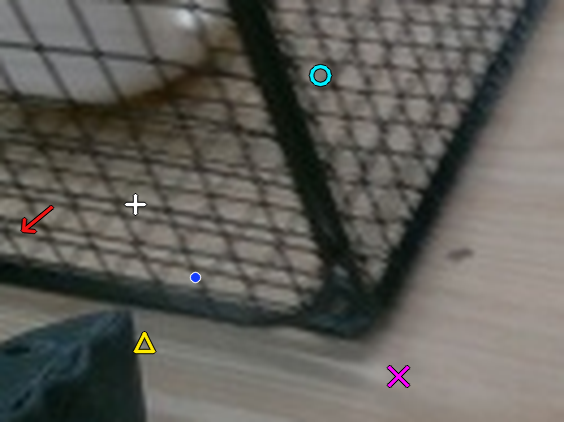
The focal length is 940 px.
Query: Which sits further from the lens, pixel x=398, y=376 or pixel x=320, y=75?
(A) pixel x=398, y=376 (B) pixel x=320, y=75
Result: B
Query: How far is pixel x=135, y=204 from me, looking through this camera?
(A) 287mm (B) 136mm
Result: A
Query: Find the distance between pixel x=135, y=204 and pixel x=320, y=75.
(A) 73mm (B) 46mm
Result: A
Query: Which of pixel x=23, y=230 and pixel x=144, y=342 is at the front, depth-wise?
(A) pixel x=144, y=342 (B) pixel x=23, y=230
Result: A
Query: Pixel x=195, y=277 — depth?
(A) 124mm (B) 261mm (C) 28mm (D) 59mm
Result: B
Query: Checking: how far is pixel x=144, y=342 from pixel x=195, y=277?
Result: 22mm
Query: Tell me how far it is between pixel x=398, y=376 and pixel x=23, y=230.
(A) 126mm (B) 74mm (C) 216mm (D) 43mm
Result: A
